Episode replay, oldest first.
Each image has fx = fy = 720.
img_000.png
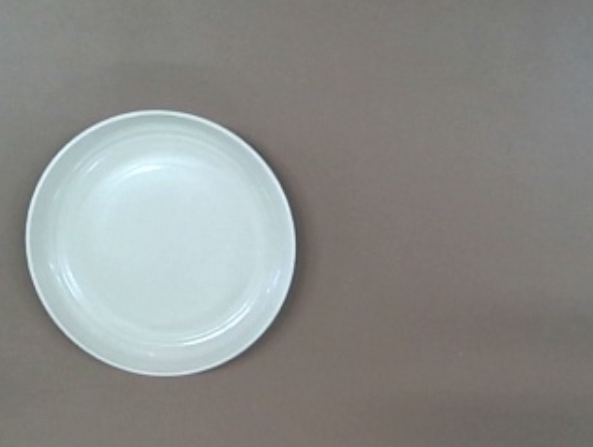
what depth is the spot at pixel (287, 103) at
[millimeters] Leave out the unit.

549

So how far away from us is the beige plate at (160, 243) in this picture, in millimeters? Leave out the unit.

555

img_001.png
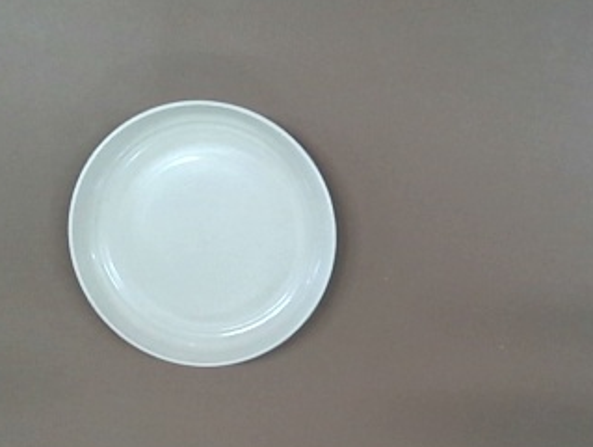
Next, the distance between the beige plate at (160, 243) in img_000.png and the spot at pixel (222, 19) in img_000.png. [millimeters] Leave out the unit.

171

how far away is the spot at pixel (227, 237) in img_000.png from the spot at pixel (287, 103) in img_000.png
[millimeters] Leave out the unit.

110

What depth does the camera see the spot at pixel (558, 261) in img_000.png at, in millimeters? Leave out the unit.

564

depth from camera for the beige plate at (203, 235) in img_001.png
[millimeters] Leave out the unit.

556

